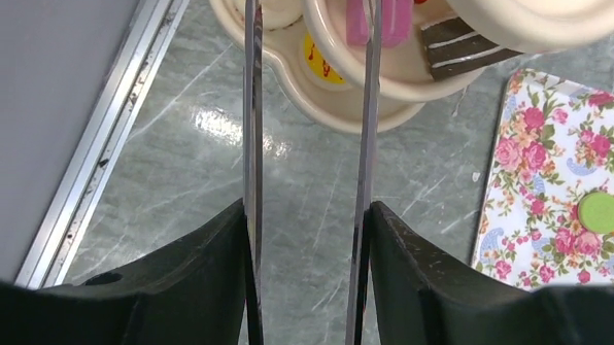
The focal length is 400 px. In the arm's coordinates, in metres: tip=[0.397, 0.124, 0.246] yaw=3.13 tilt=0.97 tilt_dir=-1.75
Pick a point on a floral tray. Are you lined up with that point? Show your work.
Floral tray: at (564, 129)
Going straight down, the gripper lands at: (266, 194)
Gap right in the picture: about 0.319 m
Gap up in the picture: about 0.073 m
Picture right, in the arm's axes = (cos(yaw), sin(yaw)) = (cos(3.13), sin(3.13)) = (-1.000, 0.012)
Picture up, in the arm's axes = (-sin(yaw), cos(yaw)) = (-0.012, -1.000)
Move = gap right * picture right + gap up * picture up = 0.319 * (-1.000, 0.012) + 0.073 * (-0.012, -1.000) = (-0.320, -0.069) m
Target = tip + move = (0.397, 0.124) + (-0.320, -0.069) = (0.077, 0.055) m
Distance to move = sqrt((-0.320)^2 + (-0.069)^2) = 0.327 m
Lined up (within 0.02 m)? 0.327 >= 0.02, so no
